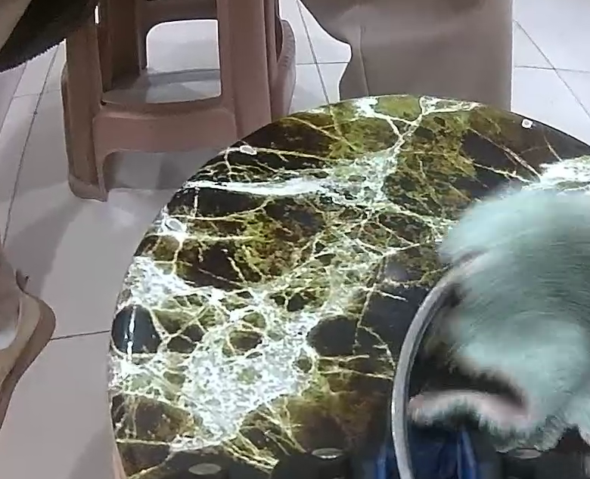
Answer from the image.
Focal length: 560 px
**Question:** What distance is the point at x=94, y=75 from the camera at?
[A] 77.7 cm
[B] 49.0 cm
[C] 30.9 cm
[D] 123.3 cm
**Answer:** A

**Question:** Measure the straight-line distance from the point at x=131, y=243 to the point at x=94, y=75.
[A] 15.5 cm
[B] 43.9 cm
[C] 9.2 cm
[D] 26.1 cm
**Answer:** D

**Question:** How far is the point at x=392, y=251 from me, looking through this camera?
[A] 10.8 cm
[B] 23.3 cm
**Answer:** B

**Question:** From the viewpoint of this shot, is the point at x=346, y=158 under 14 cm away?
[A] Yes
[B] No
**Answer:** B

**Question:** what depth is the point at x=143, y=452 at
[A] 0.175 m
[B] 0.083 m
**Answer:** A

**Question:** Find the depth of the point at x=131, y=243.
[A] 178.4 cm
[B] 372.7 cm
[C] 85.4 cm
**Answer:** C

